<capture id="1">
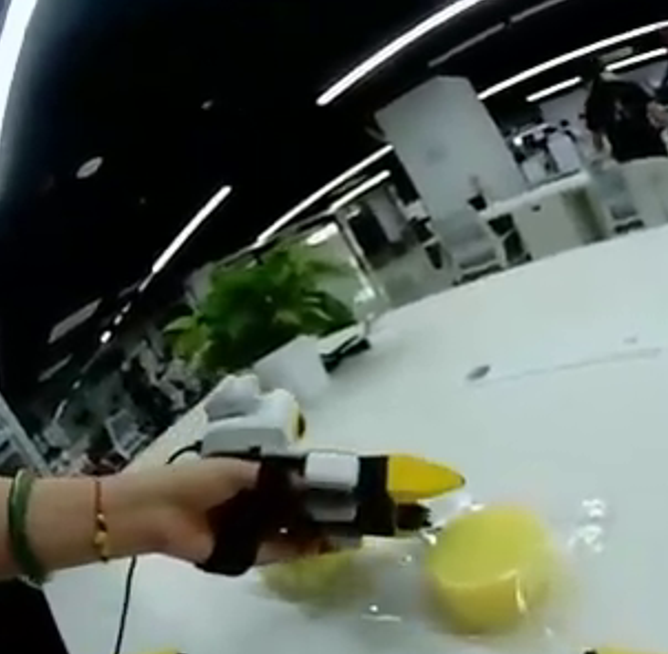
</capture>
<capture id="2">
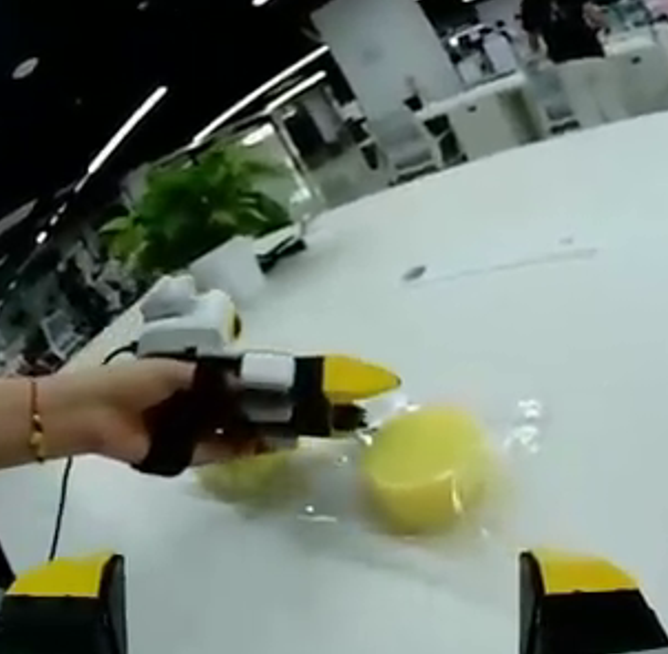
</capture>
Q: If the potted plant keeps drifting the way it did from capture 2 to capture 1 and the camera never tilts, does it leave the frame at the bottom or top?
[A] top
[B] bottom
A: B
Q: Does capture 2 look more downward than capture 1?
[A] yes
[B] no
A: A
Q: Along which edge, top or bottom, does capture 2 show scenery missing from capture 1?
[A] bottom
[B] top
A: A
